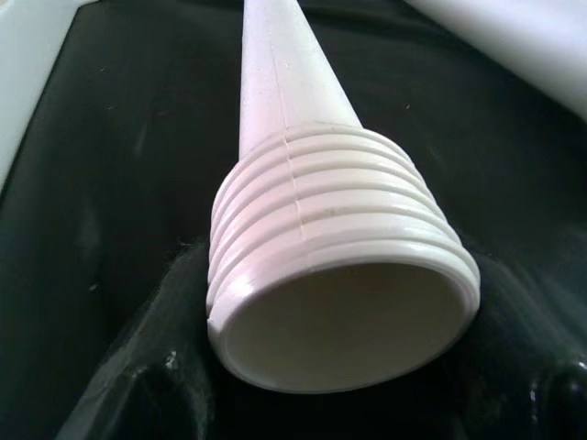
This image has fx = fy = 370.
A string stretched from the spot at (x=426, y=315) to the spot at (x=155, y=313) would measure 4.8 cm.
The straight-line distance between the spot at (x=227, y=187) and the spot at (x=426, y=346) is 4.8 cm.
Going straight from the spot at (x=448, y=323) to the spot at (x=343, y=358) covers 2.1 cm.
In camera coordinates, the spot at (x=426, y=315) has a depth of 6.8 cm.
